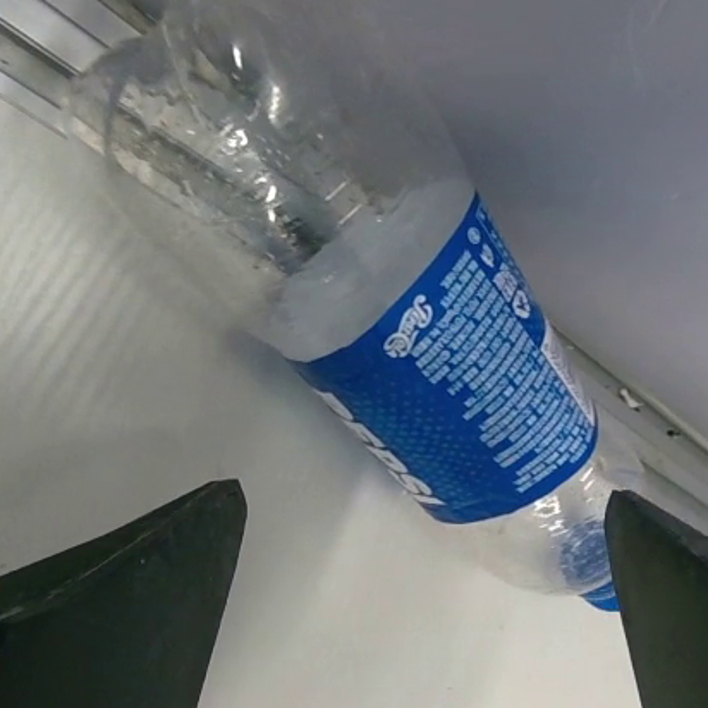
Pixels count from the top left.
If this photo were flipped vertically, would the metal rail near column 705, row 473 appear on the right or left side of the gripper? Right
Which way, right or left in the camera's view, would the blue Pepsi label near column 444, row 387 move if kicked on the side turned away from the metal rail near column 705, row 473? Right
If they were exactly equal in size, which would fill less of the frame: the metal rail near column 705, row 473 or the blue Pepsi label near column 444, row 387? The metal rail
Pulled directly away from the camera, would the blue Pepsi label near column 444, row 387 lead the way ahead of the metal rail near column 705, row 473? No
